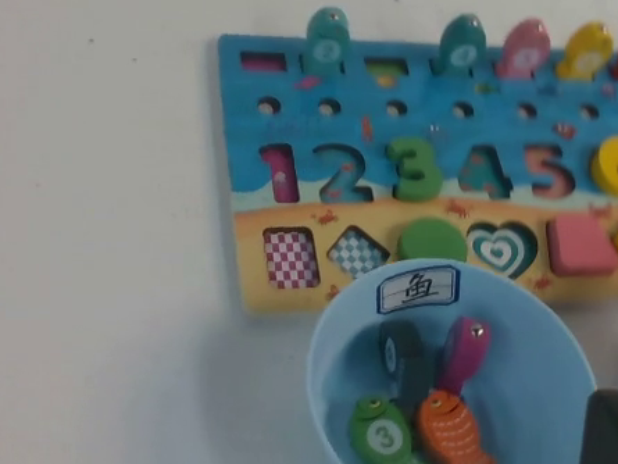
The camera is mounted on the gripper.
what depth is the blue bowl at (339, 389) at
Roughly 36.3 cm
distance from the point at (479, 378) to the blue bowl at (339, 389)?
Roughly 6.4 cm
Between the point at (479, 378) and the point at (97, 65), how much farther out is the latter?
Roughly 8.3 cm
